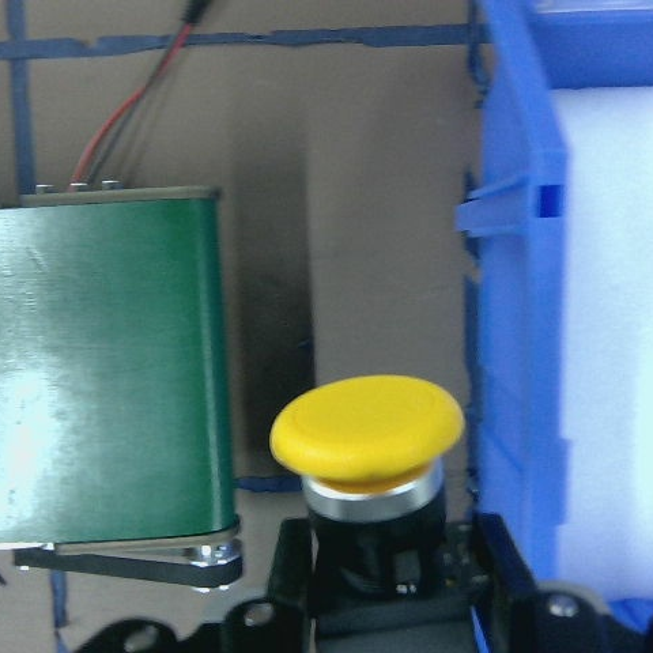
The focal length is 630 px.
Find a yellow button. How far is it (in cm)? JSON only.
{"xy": [363, 431], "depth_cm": 13.3}
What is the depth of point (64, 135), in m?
0.34
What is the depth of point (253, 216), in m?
0.34
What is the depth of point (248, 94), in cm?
33.3
